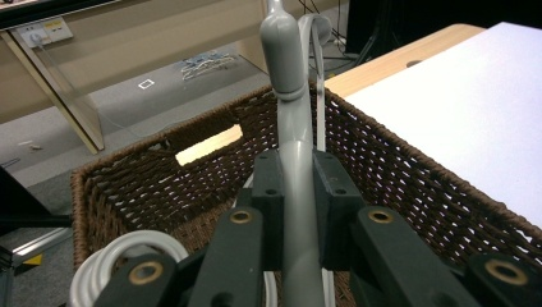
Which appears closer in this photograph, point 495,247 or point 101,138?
point 495,247

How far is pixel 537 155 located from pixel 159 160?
46.4 cm

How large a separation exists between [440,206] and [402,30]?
1413 mm

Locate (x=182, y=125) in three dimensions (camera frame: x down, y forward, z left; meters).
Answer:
(-0.029, 0.290, 0.093)

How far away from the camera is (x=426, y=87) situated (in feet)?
1.588

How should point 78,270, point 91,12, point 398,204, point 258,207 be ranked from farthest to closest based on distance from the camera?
point 91,12
point 398,204
point 78,270
point 258,207

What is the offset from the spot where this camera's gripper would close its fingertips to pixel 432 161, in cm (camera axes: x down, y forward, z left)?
(-0.1, 9.8, -11.4)

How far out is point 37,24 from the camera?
108.4 centimetres

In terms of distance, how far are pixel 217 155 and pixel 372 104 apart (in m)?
0.284

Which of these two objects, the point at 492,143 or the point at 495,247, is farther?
the point at 492,143

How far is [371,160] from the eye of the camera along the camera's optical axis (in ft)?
0.915

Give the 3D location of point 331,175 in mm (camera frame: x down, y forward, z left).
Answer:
(7, 88, -19)

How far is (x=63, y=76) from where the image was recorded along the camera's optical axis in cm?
123.8

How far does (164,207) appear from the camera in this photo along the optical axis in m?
0.329

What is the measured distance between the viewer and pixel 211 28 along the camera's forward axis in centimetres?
142.6

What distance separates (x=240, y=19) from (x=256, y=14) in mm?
93

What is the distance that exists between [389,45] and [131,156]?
1536 mm

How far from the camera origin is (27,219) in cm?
101.9

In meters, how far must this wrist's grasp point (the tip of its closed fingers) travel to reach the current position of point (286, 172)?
0.012

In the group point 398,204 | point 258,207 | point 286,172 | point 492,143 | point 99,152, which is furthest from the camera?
point 99,152

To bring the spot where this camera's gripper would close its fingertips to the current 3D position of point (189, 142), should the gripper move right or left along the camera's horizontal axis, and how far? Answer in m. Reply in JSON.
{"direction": "left", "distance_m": 0.098}

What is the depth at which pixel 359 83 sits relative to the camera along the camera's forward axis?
21.40 inches

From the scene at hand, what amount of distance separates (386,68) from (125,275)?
61.9cm

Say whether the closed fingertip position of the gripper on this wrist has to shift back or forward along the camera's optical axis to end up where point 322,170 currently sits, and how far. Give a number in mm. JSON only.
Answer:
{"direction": "back", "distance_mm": 22}

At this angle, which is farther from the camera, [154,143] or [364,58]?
[364,58]

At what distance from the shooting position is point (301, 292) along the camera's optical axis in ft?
0.269

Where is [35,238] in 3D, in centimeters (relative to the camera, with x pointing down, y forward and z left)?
(33.4, 108.2, 92.9)
